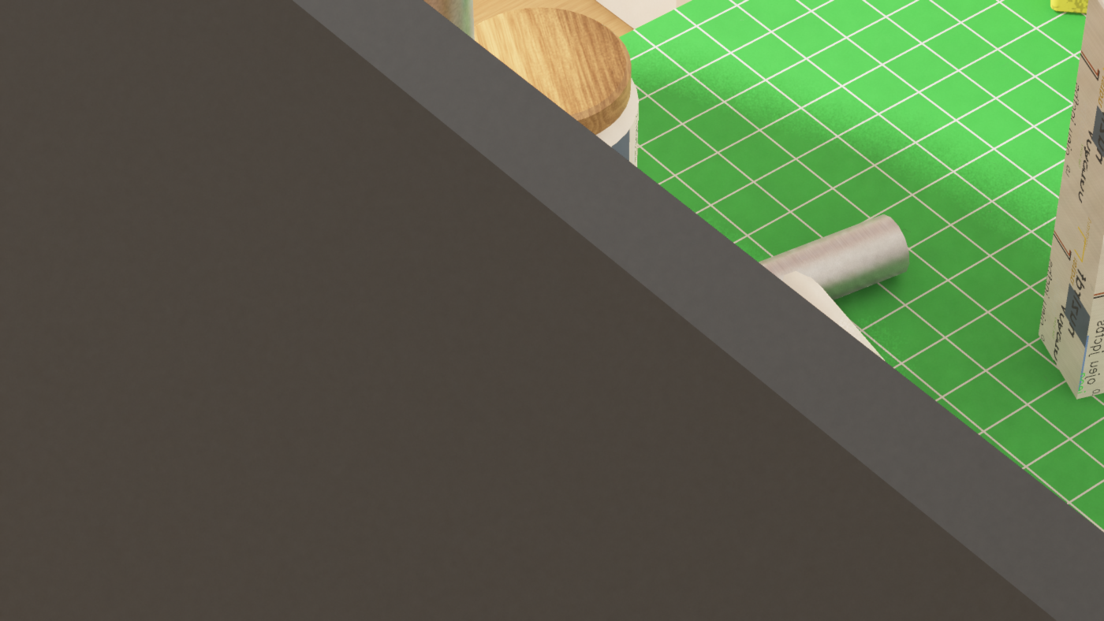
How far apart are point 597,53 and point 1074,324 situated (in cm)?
22.7

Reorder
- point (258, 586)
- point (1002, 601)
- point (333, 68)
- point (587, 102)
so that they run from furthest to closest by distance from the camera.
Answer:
point (587, 102) → point (258, 586) → point (333, 68) → point (1002, 601)

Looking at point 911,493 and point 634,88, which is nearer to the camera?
point 911,493

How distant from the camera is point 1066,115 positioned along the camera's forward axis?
1424 mm

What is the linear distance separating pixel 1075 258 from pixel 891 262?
94 millimetres

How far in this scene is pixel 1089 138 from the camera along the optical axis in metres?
1.225

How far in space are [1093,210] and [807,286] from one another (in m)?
0.132

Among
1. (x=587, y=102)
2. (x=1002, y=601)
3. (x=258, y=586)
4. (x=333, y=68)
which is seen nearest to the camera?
(x=1002, y=601)

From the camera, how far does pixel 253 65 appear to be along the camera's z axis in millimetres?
656

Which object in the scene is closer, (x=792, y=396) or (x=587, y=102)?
(x=792, y=396)

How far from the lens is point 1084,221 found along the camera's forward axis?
1247 millimetres

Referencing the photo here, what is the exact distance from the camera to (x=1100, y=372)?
4.229ft

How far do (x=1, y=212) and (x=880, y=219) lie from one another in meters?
0.592

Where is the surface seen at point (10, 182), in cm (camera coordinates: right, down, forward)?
(-13.8, -3.3, 80.2)

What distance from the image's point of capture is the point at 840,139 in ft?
4.635

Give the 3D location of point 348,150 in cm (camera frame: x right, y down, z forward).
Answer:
(-4.1, -3.3, 63.9)

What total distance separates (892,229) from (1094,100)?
0.475ft

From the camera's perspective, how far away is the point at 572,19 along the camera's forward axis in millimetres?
1248

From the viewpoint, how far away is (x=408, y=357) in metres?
0.663

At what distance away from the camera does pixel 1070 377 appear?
1298mm

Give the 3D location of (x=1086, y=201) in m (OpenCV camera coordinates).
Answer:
(0.211, -0.043, 1.241)

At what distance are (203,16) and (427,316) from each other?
8.1 cm
